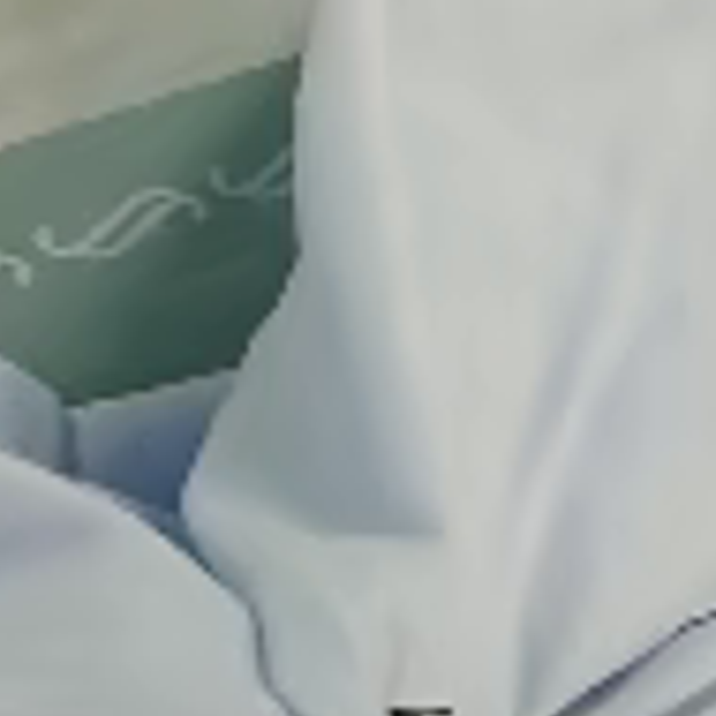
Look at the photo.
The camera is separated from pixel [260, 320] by 13.3 inches.
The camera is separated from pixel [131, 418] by 12.6 inches.
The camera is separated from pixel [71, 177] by 12.5 inches.
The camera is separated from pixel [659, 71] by 14.4 inches.
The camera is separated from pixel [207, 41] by 13.0 inches.
